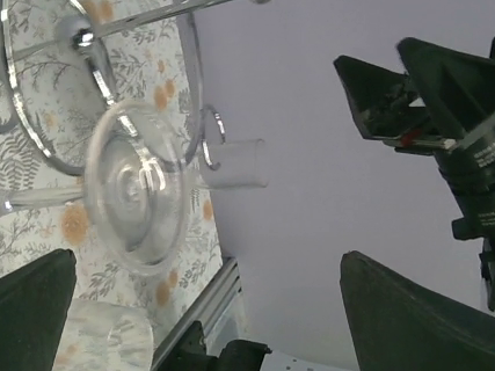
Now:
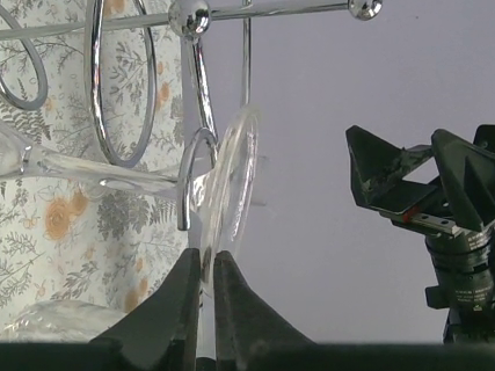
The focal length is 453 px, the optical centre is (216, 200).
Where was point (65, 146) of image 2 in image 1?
[71, 157]
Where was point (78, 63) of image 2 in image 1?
[73, 76]
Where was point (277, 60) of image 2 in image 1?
[277, 39]
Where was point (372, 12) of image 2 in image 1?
out of view
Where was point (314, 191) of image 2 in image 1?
[334, 164]
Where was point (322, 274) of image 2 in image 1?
[354, 245]
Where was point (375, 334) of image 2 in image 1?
hidden
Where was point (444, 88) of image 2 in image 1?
[452, 39]
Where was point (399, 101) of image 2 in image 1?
hidden
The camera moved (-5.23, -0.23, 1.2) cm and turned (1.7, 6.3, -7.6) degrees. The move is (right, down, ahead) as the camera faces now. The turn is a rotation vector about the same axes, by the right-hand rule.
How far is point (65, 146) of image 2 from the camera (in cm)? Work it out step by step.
Match in image 1: (71, 157)
Lens distortion: small
With the camera's turn undone = (71, 157) rotated by (-1.7, -6.3, 7.6) degrees = (21, 146)
Shift in x = 21 - 65 = -44 px
Pixels from centre = 21 - 216 = -195 px
Depth = (focal length * move right - pixels from centre * move ahead) / shift = (453 * (-5.23) - (-195) * 1.2) / (-44) = (-2369.19 - (-234)) / (-44) = -2135.19 / (-44) = 48.5 cm
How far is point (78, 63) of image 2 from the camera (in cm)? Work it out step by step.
Match in image 1: (73, 76)
Lens distortion: small
With the camera's turn undone = (73, 76) rotated by (-1.7, -6.3, 7.6) degrees = (35, 64)
Shift in x = 35 - 78 = -43 px
Pixels from centre = 35 - 216 = -181 px
Depth = (focal length * move right - pixels from centre * move ahead) / shift = (453 * (-5.23) - (-181) * 1.2) / (-43) = (-2369.19 - (-217.2)) / (-43) = -2151.99 / (-43) = 50.0 cm
